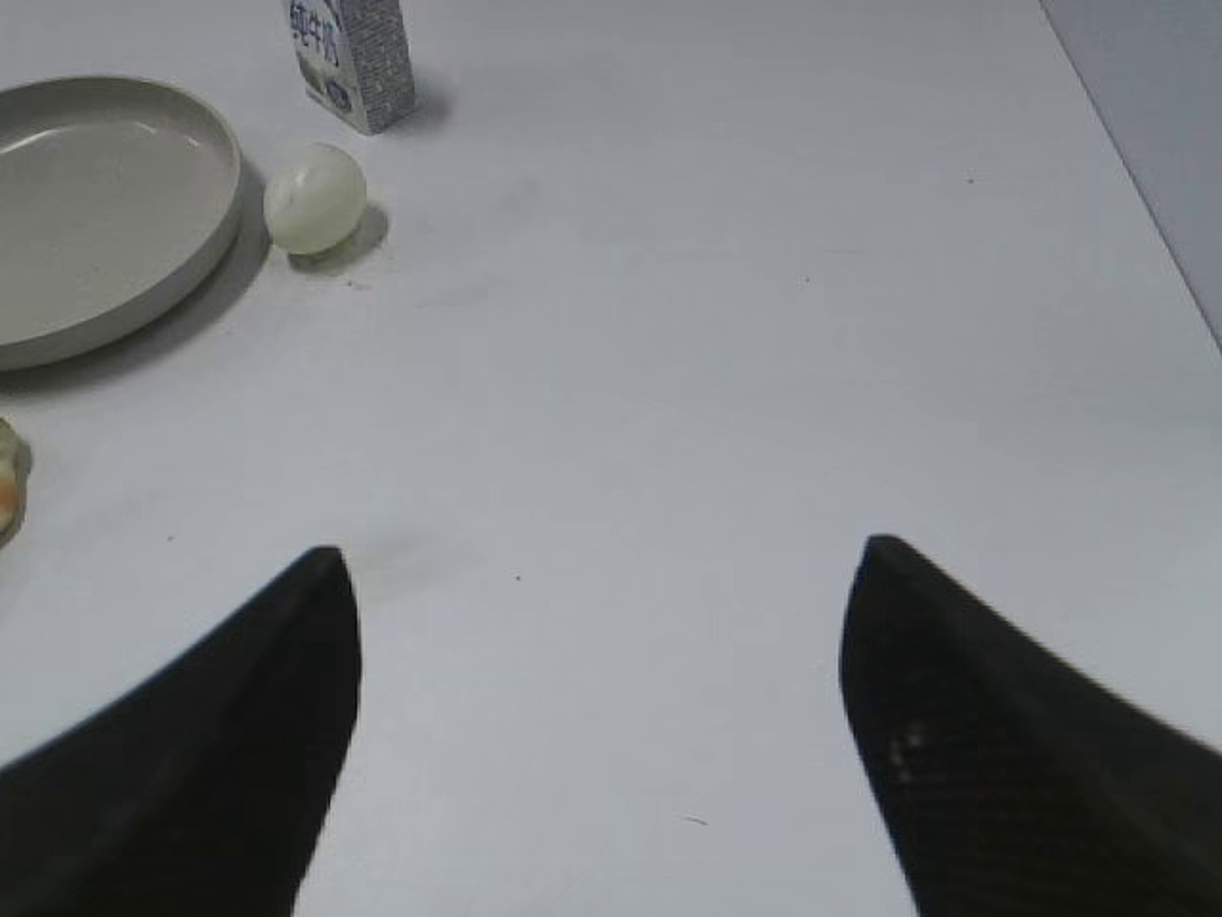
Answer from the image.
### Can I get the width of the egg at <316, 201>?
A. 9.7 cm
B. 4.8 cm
B

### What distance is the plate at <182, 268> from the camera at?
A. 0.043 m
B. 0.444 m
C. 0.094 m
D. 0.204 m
B

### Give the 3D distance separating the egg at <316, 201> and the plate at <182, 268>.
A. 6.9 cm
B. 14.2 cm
A

